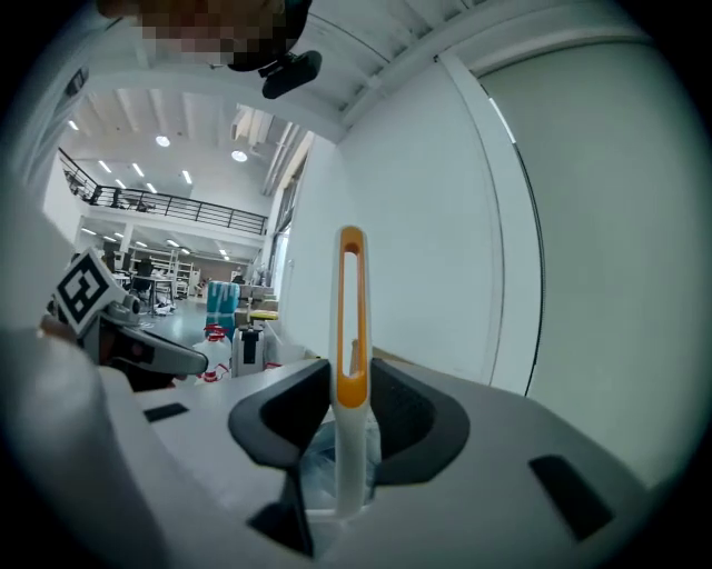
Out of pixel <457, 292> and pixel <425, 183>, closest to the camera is pixel <457, 292>.
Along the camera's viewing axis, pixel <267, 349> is 49.0 inches out.
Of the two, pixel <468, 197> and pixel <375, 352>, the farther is pixel <375, 352>.
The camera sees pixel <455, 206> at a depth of 19.6 inches.
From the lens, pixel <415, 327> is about 22.1 inches away.
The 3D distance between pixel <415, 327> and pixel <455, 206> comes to 17.6 inches.
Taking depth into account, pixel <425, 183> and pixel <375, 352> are 29.1 inches apart.
